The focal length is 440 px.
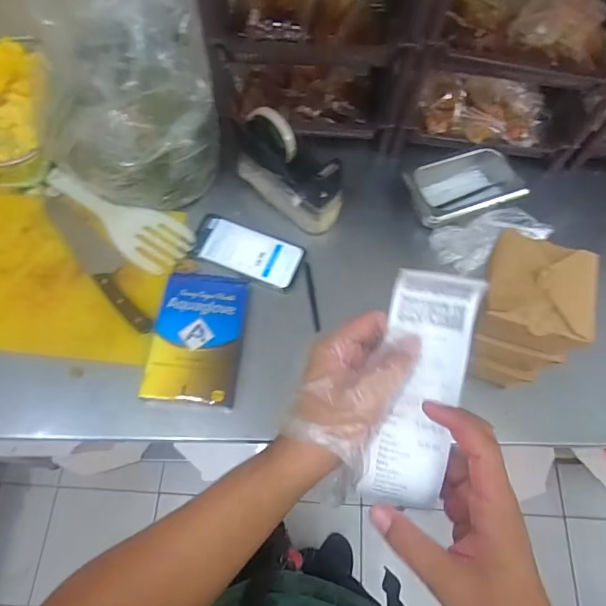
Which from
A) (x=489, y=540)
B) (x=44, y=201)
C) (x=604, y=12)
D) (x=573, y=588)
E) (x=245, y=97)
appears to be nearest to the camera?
(x=489, y=540)

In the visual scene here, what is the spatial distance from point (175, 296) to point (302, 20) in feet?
1.38

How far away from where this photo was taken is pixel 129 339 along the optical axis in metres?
0.66

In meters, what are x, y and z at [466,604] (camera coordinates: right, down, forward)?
(0.093, 0.172, 0.254)

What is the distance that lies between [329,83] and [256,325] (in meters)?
0.44

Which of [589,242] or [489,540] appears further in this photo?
[589,242]

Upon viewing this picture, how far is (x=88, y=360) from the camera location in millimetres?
659

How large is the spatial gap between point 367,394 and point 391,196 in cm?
58.1

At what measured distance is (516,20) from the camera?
0.60 meters

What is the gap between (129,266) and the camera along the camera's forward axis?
638 millimetres

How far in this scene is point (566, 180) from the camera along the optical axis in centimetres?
75.7

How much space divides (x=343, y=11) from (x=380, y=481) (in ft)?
2.02

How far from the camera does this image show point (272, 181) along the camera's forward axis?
64.5 cm

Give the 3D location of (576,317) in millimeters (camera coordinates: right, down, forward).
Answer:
(264, 14, 428)

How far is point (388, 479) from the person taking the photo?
1.010ft

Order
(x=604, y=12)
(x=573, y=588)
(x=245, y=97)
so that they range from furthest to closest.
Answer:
(x=573, y=588) > (x=245, y=97) > (x=604, y=12)

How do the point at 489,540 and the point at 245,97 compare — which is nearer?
the point at 489,540

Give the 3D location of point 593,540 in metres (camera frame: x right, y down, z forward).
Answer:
(0.804, 0.657, 1.230)

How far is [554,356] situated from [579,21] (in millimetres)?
451

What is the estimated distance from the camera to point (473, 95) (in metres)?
0.71

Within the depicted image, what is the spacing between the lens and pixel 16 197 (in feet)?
2.18

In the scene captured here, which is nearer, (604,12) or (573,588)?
(604,12)

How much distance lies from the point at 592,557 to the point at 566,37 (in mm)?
1307
